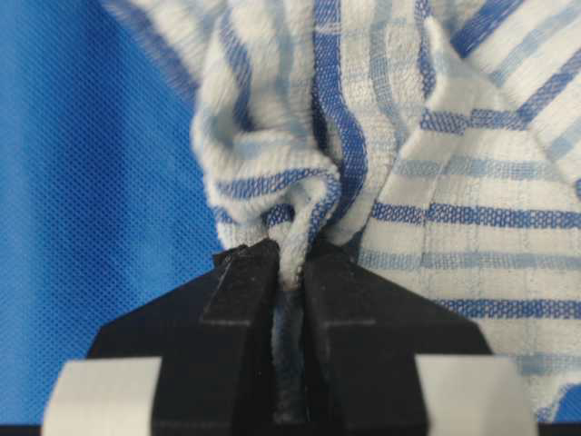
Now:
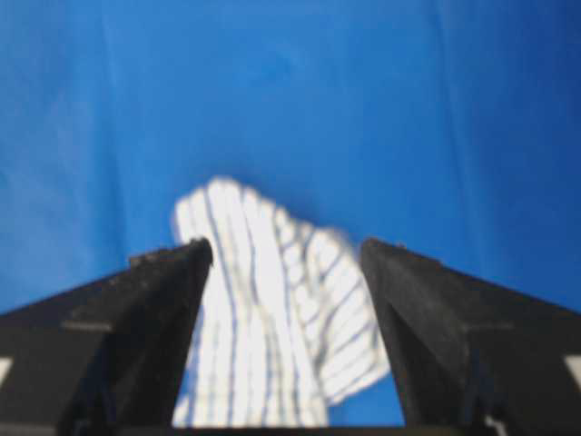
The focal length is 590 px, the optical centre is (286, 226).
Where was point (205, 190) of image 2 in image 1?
out of view
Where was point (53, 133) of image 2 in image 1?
out of view
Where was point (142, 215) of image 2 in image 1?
out of view
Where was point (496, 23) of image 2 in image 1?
out of view
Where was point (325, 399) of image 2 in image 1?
out of view
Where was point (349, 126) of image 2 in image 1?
out of view
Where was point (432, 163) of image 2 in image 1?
out of view
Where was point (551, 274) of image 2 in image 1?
out of view
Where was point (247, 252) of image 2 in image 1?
out of view
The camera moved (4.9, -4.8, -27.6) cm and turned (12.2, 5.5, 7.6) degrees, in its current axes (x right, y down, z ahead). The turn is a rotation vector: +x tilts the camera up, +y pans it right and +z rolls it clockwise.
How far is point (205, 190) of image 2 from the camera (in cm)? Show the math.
In image 1: out of view, so can't triangulate
Depth by eye ≈ 44.5 cm
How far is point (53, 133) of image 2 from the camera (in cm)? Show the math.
In image 1: out of view, so can't triangulate
Depth by eye ≈ 45.8 cm
